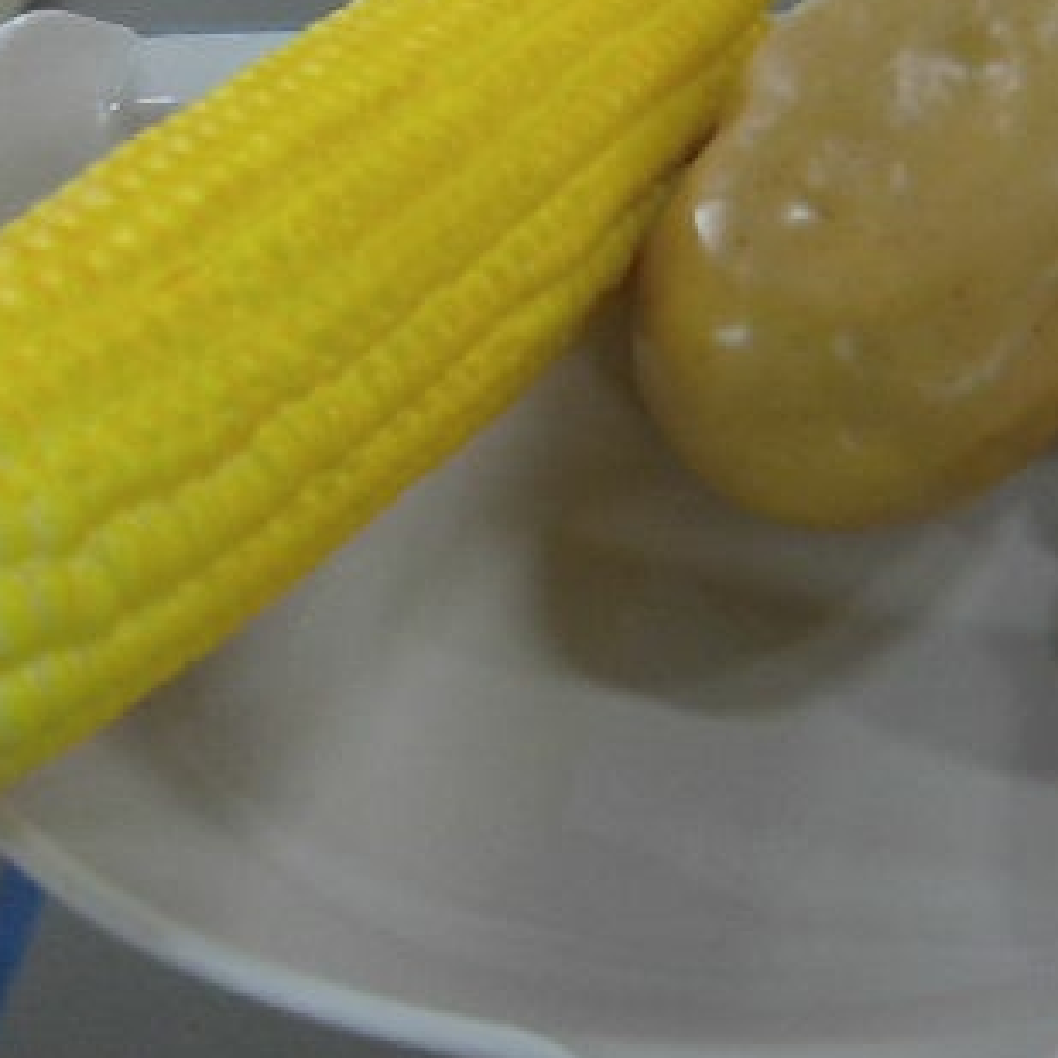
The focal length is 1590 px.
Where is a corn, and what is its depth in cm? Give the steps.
Position in the image: (70, 460)
Endpoints: (22, 219), (289, 584)
Span in the image = sqrt((289 - 22)^2 + (584 - 219)^2) = 452 px
Real span ≈ 4.7 cm
Distance = focal length * real span / span in the image = 1590 * 4.7 / 452 = 16.5 cm
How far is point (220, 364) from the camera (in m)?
0.160
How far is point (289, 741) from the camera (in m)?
0.205
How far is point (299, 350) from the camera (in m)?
0.165
